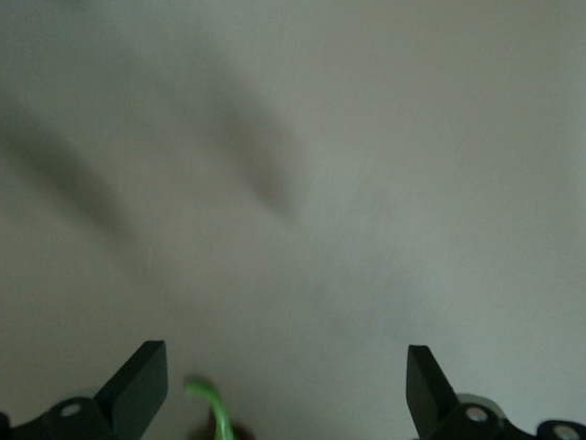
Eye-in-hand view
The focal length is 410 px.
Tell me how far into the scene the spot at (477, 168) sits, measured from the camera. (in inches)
9.4 in.
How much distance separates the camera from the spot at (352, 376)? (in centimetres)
27.0 cm.
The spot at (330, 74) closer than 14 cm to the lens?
No.
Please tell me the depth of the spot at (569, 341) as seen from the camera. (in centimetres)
29.0 cm.
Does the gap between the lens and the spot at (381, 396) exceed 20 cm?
Yes.
